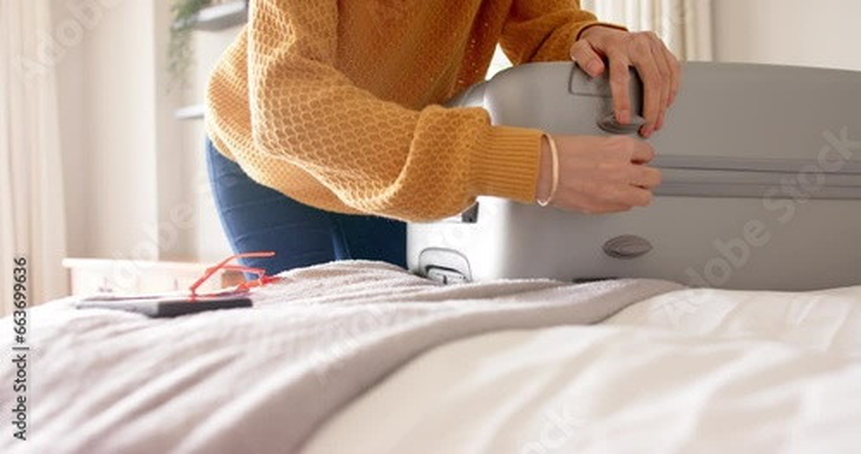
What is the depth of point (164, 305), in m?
0.587
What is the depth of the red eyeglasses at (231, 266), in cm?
77.2
